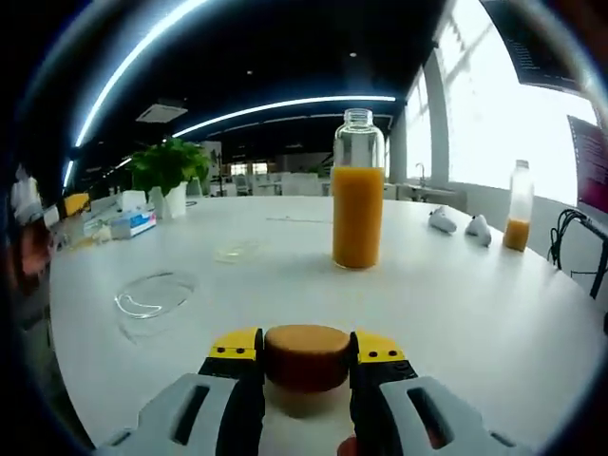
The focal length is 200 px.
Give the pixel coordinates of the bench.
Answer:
[475,294]

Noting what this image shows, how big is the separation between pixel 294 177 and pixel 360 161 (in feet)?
7.906

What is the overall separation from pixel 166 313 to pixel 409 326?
229 mm

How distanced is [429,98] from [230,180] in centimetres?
495.6

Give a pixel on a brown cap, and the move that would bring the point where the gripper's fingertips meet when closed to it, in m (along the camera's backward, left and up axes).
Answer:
(306, 352), offset (0.049, 0.014, 0.003)

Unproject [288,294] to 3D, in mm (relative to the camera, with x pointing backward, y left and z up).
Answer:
(-202, 26, -63)

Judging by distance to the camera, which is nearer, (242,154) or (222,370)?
(222,370)

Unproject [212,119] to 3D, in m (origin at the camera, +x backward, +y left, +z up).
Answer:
(-3.877, 2.454, 2.810)

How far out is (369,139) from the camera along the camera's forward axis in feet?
0.698

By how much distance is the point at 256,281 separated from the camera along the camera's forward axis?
22.8 cm

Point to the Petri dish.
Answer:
(152, 293)

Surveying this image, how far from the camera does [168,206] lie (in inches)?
23.55

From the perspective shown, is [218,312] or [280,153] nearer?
[218,312]

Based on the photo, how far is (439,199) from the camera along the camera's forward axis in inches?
61.18

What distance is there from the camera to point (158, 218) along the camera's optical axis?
612 millimetres

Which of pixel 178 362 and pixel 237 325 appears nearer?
pixel 178 362

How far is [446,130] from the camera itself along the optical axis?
5.100ft

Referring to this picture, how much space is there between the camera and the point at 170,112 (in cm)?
268.1

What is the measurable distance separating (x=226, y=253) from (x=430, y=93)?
2830mm

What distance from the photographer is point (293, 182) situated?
2531mm
